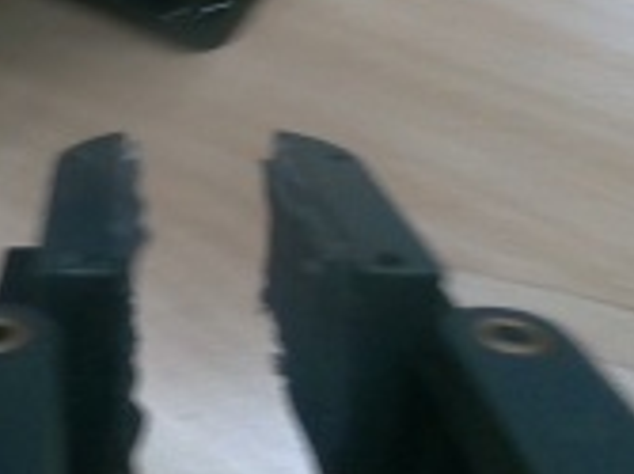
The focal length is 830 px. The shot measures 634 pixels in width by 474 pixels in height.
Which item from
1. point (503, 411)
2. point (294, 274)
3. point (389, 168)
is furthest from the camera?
point (389, 168)

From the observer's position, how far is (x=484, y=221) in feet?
0.701

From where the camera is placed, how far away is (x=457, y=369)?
0.238 feet

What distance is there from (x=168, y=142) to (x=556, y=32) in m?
0.111

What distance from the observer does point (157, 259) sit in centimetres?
20.6

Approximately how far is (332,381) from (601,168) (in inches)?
6.15

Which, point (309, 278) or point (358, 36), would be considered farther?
point (358, 36)

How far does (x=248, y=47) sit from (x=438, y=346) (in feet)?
0.577

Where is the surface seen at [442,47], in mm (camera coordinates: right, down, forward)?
(34, -53, 239)

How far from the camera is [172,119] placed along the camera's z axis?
0.741ft

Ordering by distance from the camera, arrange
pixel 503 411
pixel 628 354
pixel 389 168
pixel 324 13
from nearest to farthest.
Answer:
pixel 503 411 → pixel 628 354 → pixel 389 168 → pixel 324 13

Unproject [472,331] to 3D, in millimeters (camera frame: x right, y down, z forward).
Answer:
(13, 8, 76)

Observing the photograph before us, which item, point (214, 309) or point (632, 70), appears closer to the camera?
point (214, 309)

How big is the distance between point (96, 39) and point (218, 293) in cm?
9.2

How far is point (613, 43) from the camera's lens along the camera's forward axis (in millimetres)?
240

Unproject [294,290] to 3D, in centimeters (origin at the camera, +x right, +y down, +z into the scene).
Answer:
(-0.3, 0.6, 9.0)

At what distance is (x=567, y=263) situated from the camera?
0.686 ft

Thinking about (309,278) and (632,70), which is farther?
(632,70)

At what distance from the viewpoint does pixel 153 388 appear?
19.1cm

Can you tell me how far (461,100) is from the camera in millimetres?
230

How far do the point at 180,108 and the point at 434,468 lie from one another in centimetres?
16.5

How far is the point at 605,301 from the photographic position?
0.205 meters

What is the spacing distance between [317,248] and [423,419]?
18 millimetres
